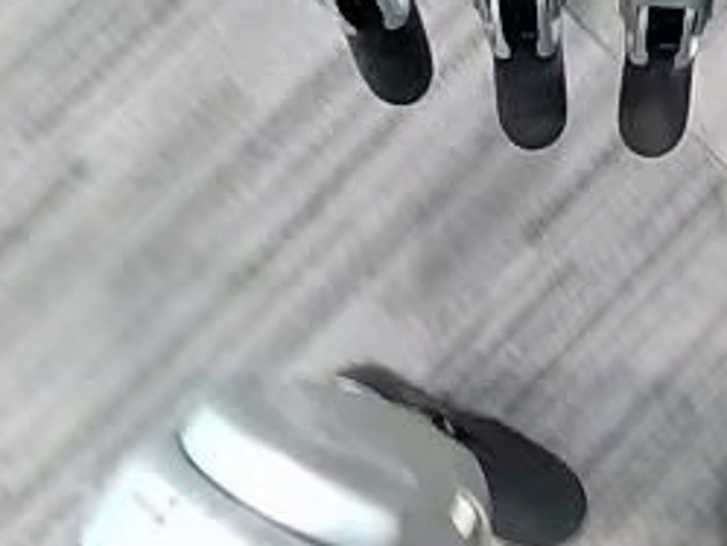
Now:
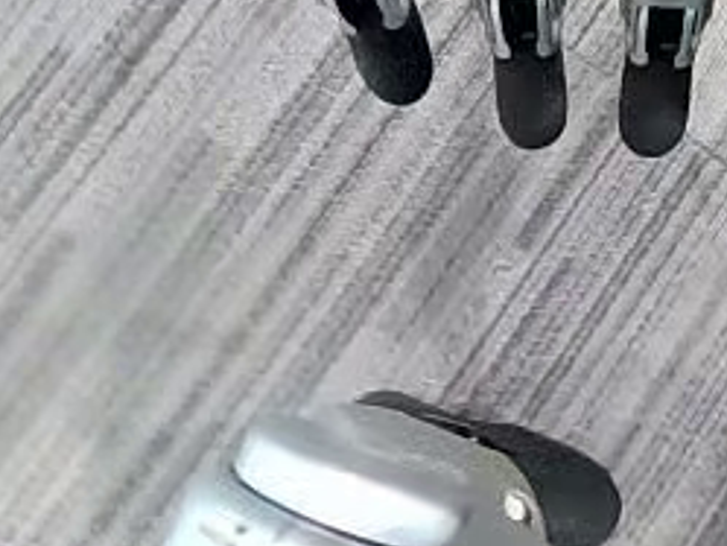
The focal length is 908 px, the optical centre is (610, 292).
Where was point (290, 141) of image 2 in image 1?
[315, 103]
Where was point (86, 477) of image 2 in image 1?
[62, 403]
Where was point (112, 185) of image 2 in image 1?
[134, 119]
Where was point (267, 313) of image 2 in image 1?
[265, 268]
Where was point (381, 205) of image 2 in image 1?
[394, 179]
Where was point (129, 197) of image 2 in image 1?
[149, 133]
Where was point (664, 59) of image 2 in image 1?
on the gripper
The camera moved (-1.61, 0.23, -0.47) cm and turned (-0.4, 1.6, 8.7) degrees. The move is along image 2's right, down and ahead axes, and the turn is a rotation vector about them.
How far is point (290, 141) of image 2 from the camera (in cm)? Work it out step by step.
In image 1: (315, 103)
Lens distortion: small
Without the rotation = (315, 103) rotated by (0.4, -1.6, -8.7) degrees = (260, 144)
Disparity in x = 260 - 290 = -30 px
Pixels from centre = 260 - 610 = -350 px
Depth = (focal length * move right - pixels from centre * move ahead) / disparity = (908 * (-1.61) - (-350) * (-0.47)) / (-30) = (-1461.88 - 164.5) / (-30) = -1626.38 / (-30) = 54.2 cm
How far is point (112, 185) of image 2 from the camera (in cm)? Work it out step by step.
In image 1: (134, 119)
Lens distortion: small
Without the rotation = (134, 119) rotated by (0.4, -1.6, -8.7) degrees = (79, 187)
Disparity in x = 79 - 112 = -33 px
Pixels from centre = 79 - 610 = -531 px
Depth = (focal length * move right - pixels from centre * move ahead) / disparity = (908 * (-1.61) - (-531) * (-0.47)) / (-33) = (-1461.88 - 249.57) / (-33) = -1711.45 / (-33) = 51.9 cm
